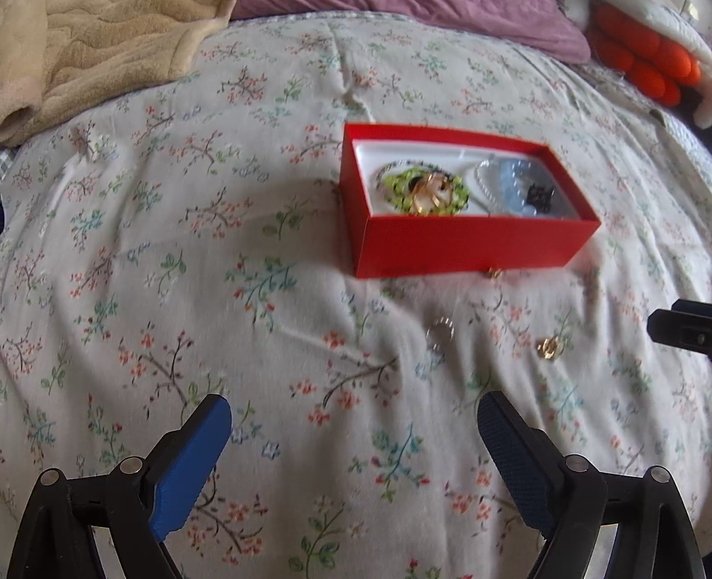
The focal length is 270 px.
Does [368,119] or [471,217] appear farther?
[368,119]

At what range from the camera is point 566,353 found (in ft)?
0.647

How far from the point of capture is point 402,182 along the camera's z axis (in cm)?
19.6

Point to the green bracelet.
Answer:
[422,192]

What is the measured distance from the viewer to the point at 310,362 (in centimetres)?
17.9

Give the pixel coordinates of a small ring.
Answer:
[440,331]

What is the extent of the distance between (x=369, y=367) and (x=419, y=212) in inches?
3.79

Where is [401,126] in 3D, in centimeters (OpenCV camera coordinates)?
(3.2, -12.3, 20.8)

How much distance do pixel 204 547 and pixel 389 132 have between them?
28.5 centimetres

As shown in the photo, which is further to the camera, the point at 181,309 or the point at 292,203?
the point at 292,203

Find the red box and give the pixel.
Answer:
(471,243)

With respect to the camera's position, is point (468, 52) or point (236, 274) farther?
point (468, 52)

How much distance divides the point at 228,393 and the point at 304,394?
42 mm

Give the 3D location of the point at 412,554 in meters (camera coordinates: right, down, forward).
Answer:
(0.029, 0.131, 0.129)

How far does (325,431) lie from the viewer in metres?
0.161

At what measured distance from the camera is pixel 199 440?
0.272 feet

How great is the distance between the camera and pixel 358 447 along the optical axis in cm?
15.8

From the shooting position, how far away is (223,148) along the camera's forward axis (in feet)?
0.837

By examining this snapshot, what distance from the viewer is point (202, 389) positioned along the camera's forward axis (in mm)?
165

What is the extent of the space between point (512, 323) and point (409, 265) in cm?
8.1
